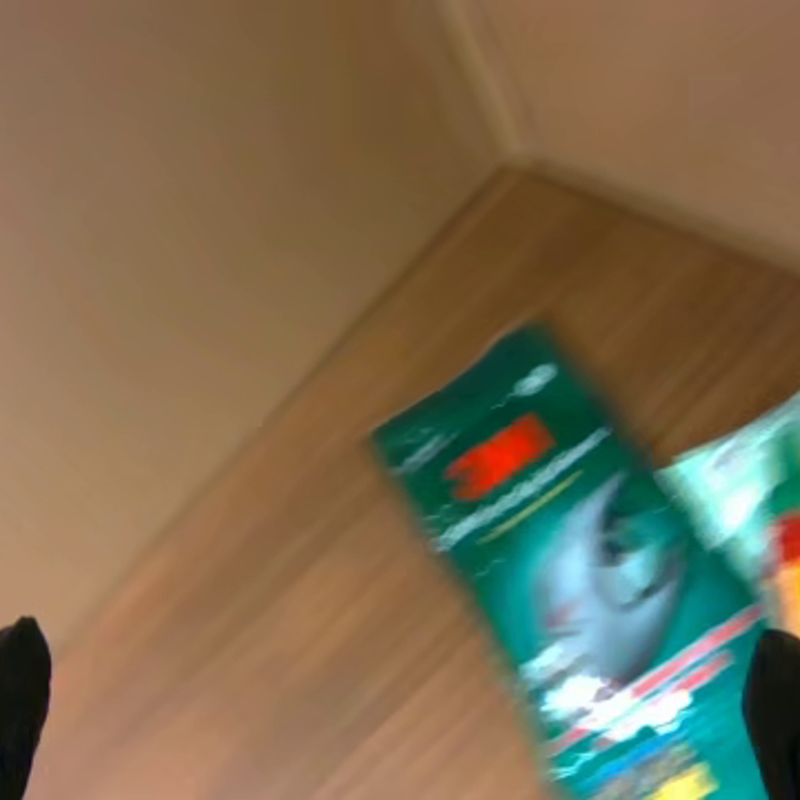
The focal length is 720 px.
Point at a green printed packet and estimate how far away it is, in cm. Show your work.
Pixel: (618, 607)
Edge pixels: (498, 639), (694, 534)
Apparent size = √((694 − 498)² + (639 − 534)²) = 222 px
Real size ≈ 12.1 cm
Depth = focal length × real size ÷ apparent size = 720 × 12.1 ÷ 222 = 39.2 cm
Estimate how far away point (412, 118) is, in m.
0.534
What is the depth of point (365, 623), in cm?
45.8
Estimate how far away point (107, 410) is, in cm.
50.3
